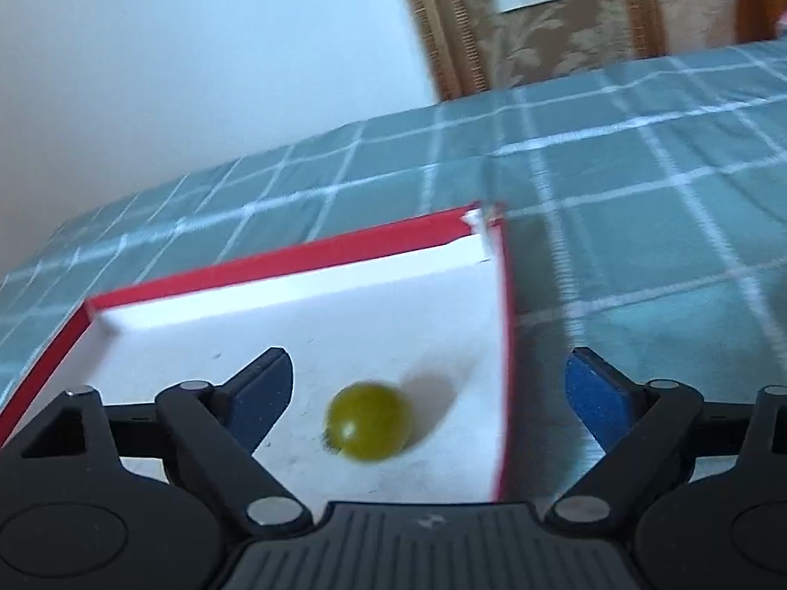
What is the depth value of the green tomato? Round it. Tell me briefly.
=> Depth: 19 cm.
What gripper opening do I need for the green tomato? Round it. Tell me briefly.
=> Looks like 3 cm.
